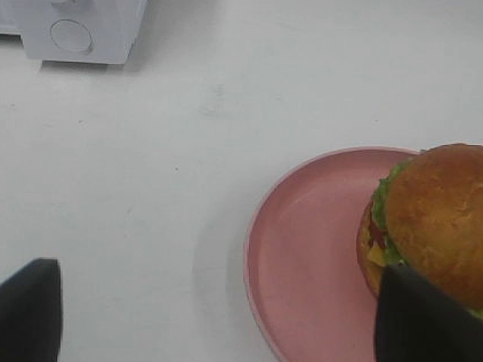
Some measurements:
Input: I'm aiming for the round pink plate @ x=299, y=265: left or right from here?
Output: right
Input: Tell me the distance from the camera to the round pink plate @ x=299, y=265. Round it.
Output: 40 cm
Input: How far in front of the tool tip does the burger @ x=465, y=225 sit along the approach axis, ignoring sideways offset? Round it.
Output: 18 cm
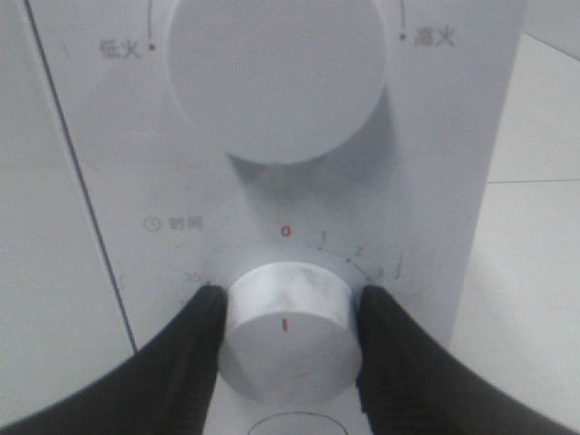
Input: Tell me the distance from the camera to the larger power knob @ x=276, y=76. Round it.
Output: 8 cm
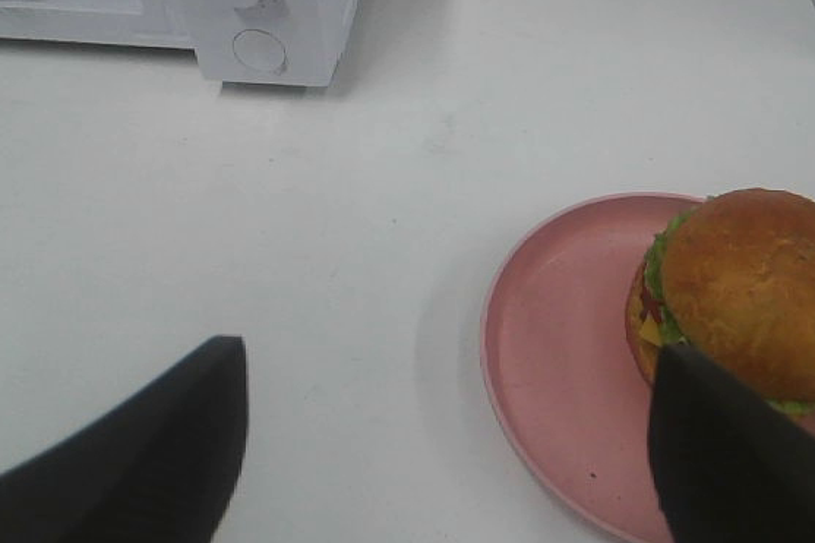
Input: Tell me the distance from the camera to the burger @ x=764, y=300. Round it.
Output: 32 cm
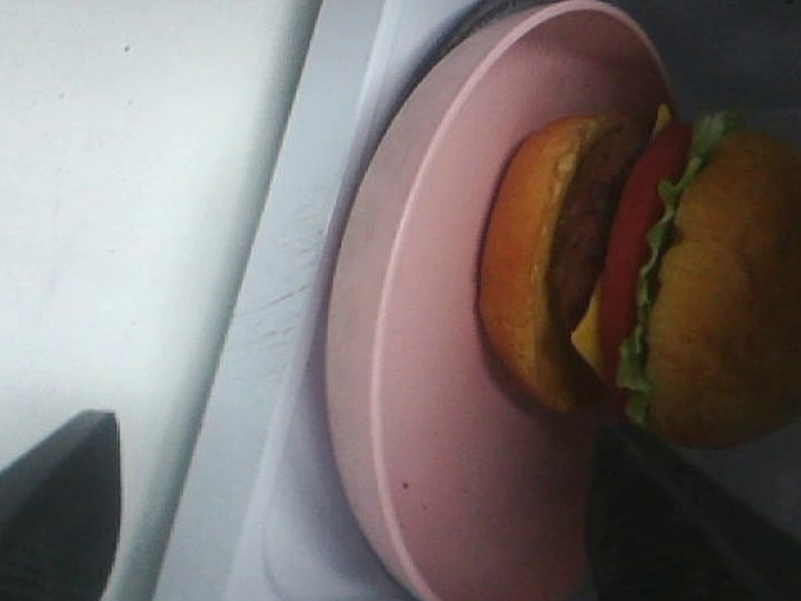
Input: Tell me the distance from the camera to the burger @ x=681, y=282. Round it.
Output: 24 cm
